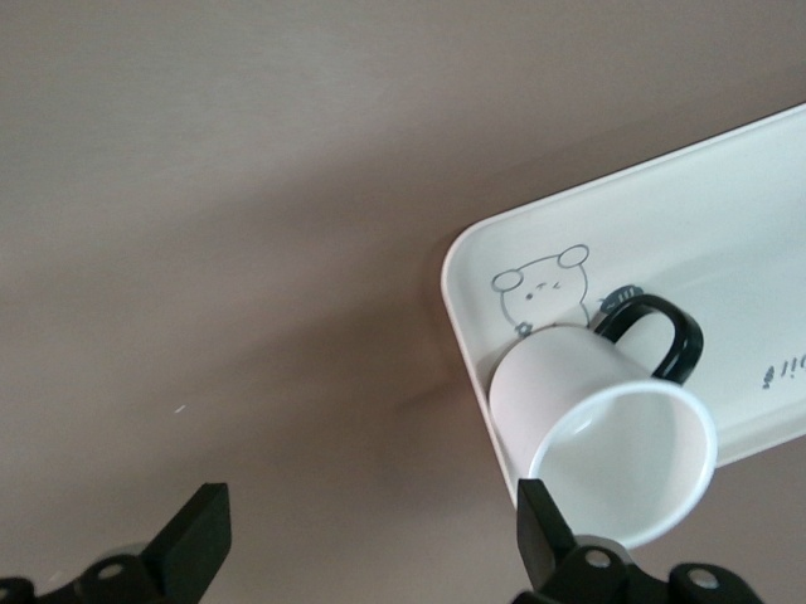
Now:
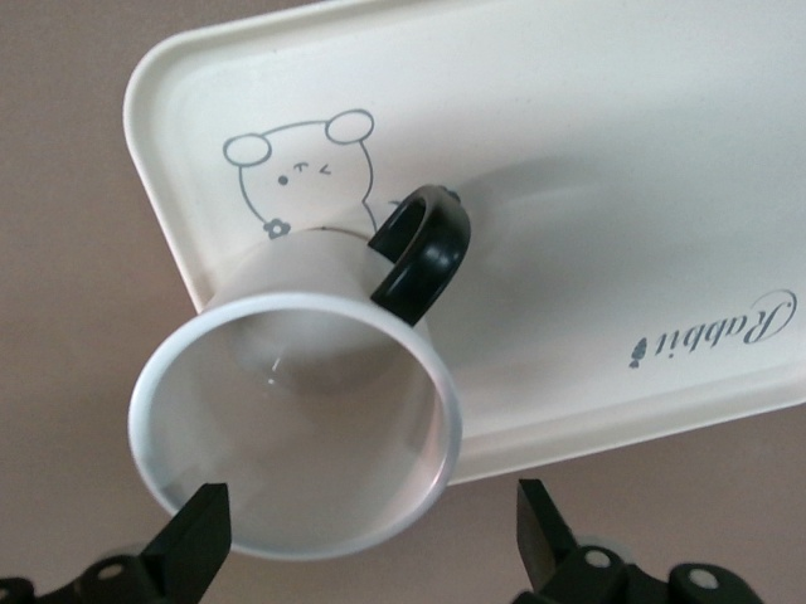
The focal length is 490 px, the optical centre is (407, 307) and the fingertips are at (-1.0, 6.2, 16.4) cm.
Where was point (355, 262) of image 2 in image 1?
[609, 349]
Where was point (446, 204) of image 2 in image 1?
[681, 312]
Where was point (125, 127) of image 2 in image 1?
[443, 282]
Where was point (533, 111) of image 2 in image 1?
[691, 228]
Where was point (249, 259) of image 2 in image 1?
[521, 355]
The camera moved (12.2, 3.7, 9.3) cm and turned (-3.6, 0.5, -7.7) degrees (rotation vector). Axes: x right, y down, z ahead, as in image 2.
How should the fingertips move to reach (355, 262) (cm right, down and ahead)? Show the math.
In image 1: (609, 349)
Lens distortion: small
Corrected for the turn = (609, 349) rotated by (3.6, -0.5, 7.7) degrees = (598, 344)
Shift in x = 598 − 355 = 243 px
Pixels from centre = 598 − 407 = 191 px
Depth = (focal length × move right − pixels from centre × move ahead) / shift = (490 × 12.2 − 191 × 9.3) / 243 = (5978 − 1776.3) / 243 = 4201.7 / 243 = 17.3 cm
Right of the camera = (x − centre x) × depth / focal length = (355 − 407) × 17.3 / 490 = -1.8 cm
Down from the camera = (y − centre y) × depth / focal length = (262 − 307) × 17.3 / 490 = -1.6 cm
Offset = (right, down, depth) − fingertips = (-1.8, -1.6, 17.3) − (-1.0, 6.2, 16.4) = (-0.8, -7.8, 0.9) cm
If I closed now, would that point be between the fingertips? no
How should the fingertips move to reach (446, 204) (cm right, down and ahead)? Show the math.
In image 1: (681, 312)
Lens distortion: small
Corrected for the turn = (681, 312) rotated by (3.6, -0.5, 7.7) degrees = (674, 318)
Shift in x = 674 − 446 = 228 px
Pixels from centre = 674 − 407 = 267 px
Depth = (focal length × move right − pixels from centre × move ahead) / shift = (490 × 12.2 − 267 × 9.3) / 228 = (5978 − 2483.1) / 228 = 3494.9 / 228 = 15.3 cm
Right of the camera = (x − centre x) × depth / focal length = (446 − 407) × 15.3 / 490 = 1.2 cm
Down from the camera = (y − centre y) × depth / focal length = (204 − 307) × 15.3 / 490 = -3.2 cm
Offset = (right, down, depth) − fingertips = (1.2, -3.2, 15.3) − (-1.0, 6.2, 16.4) = (2.2, -9.4, -1.1) cm
If I closed now, would that point be between the fingertips? no
